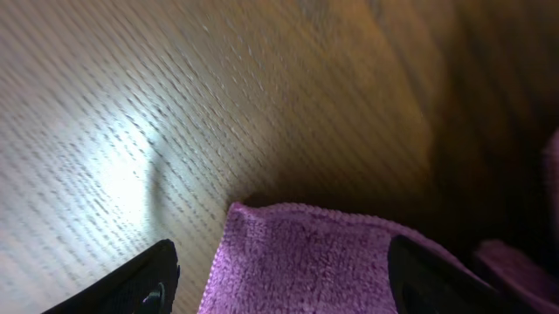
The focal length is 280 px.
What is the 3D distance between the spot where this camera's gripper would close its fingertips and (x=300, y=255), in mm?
23

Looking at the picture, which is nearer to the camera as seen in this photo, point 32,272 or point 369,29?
point 369,29

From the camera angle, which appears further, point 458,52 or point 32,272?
point 32,272

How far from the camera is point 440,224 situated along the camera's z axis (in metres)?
0.12

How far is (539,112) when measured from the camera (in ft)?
0.36

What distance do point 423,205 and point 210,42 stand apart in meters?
0.11

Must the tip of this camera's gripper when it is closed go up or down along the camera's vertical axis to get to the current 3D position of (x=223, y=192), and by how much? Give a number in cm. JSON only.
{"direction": "up", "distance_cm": 1.9}

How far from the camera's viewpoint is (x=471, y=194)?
11.7cm

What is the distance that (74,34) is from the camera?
11.0cm

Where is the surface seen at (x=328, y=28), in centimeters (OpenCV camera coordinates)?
(2.0, -4.8, 10.7)

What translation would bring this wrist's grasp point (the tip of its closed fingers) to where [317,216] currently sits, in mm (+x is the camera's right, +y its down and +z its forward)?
(16, -10, 19)

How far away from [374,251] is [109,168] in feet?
0.37

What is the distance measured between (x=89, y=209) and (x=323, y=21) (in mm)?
125

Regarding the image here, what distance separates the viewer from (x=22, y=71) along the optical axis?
0.11 m

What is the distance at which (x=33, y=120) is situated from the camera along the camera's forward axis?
4.57 inches

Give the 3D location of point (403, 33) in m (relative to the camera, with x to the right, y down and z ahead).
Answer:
(0.048, -0.046, 0.107)

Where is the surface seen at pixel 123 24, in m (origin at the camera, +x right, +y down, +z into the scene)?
(-0.059, -0.051, 0.109)

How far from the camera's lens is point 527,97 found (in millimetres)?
110

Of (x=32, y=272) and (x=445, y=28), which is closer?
(x=445, y=28)

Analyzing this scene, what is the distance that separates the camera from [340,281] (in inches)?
4.44

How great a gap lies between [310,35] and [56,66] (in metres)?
0.10

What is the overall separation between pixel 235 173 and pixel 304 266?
0.05 metres

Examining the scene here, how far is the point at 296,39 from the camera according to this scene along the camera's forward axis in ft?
0.35

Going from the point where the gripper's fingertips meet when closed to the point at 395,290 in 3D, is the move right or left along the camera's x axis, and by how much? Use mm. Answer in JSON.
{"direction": "right", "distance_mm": 34}
